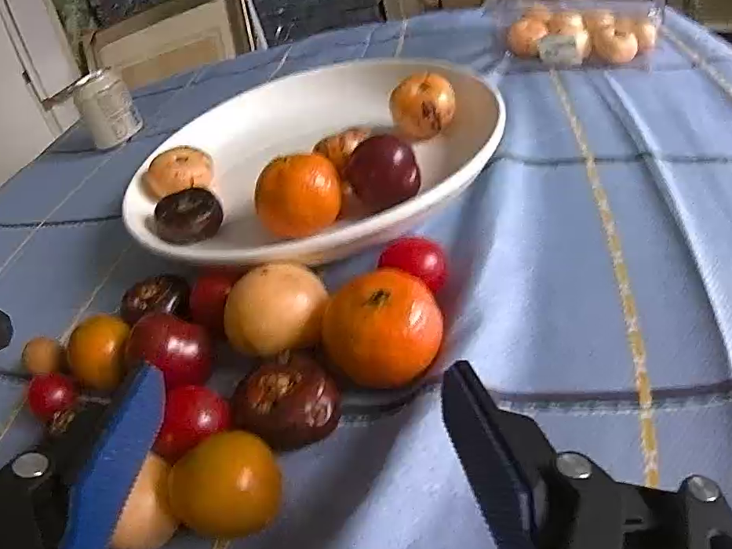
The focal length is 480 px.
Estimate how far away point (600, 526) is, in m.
0.05
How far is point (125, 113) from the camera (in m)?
0.53
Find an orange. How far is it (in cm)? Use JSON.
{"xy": [384, 324], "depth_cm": 16.7}
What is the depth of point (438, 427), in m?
0.15
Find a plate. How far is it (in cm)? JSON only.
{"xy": [289, 114], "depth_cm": 40.3}
